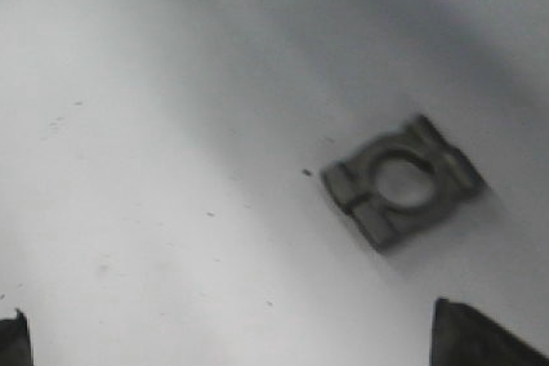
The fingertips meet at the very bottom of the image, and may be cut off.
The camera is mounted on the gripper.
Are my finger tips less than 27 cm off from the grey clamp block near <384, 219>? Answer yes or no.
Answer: Yes.
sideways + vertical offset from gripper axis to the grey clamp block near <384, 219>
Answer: 6.4 cm to the right and 3.4 cm down.
